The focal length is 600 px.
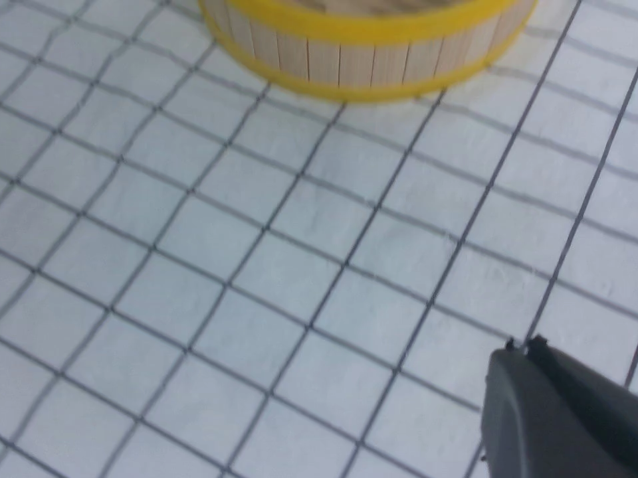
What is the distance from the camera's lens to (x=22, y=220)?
0.334 meters

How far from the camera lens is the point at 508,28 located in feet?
1.149

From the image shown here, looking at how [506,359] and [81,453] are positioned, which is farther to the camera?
[81,453]

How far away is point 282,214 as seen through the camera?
0.333 meters

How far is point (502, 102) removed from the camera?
365 millimetres

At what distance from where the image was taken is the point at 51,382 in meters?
0.291

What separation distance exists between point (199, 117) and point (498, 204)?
0.181m

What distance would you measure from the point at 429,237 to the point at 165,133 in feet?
0.546

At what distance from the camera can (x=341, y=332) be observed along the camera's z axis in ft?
0.988

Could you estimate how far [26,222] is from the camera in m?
0.333

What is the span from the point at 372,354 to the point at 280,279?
0.201 ft

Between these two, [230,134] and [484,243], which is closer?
[484,243]

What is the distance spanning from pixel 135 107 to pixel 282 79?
9.2 cm

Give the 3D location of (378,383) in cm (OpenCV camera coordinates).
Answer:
(2.8, 6.9, 28.9)

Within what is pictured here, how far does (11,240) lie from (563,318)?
294mm

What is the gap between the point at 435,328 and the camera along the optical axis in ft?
0.988

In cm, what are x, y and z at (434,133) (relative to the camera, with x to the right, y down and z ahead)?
(6.7, -6.2, 35.6)

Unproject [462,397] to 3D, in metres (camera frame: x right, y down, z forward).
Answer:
(0.067, 0.074, 0.286)

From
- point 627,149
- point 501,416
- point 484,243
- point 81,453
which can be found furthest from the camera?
point 627,149

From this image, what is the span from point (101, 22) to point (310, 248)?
22.1 centimetres

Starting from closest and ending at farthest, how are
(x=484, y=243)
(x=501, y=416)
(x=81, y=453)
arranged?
(x=501, y=416)
(x=81, y=453)
(x=484, y=243)

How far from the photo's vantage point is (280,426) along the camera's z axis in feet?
0.919

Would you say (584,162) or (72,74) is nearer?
(584,162)
